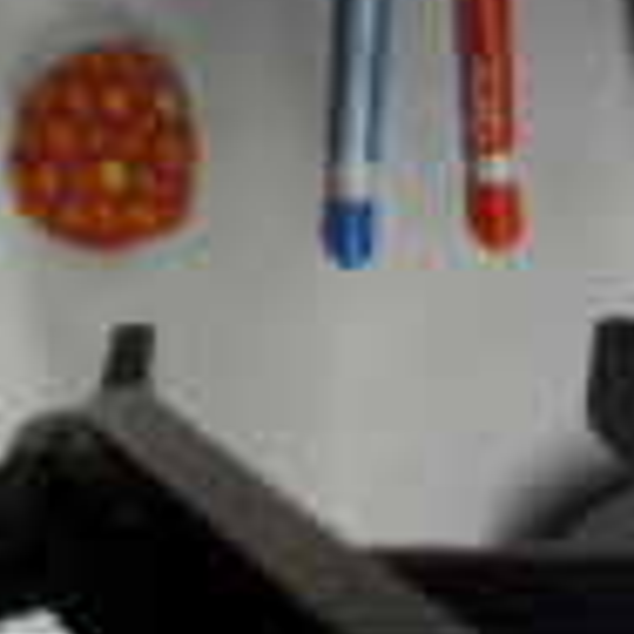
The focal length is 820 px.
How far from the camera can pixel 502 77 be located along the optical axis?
11.79 inches

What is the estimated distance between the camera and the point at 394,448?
14.73 inches

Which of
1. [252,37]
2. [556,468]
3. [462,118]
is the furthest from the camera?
[556,468]

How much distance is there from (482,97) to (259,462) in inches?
7.06

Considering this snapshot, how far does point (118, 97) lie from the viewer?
24.9 cm

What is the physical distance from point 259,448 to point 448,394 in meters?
0.085

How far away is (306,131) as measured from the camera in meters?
0.310

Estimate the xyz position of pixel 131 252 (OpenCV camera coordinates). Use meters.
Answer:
(-0.074, -0.025, 0.318)

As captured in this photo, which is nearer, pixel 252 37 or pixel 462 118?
pixel 252 37

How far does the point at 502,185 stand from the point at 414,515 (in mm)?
160

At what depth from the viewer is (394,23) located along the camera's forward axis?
0.299 m

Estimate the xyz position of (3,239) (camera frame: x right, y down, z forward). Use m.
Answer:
(-0.123, -0.030, 0.307)

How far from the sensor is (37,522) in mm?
100

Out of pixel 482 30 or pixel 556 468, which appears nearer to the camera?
pixel 482 30

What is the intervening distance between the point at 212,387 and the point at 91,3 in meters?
0.164

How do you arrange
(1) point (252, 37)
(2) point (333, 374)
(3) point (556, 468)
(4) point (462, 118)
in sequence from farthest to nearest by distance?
(3) point (556, 468) > (2) point (333, 374) > (4) point (462, 118) > (1) point (252, 37)

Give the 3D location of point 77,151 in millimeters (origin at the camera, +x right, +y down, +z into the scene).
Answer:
(-77, -53, 251)

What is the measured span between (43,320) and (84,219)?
7.8 cm

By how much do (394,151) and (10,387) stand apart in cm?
18.5

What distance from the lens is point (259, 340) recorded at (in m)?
0.343

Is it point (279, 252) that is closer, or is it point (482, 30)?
point (482, 30)

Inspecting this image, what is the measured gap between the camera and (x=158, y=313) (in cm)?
33.1

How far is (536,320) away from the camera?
359 millimetres
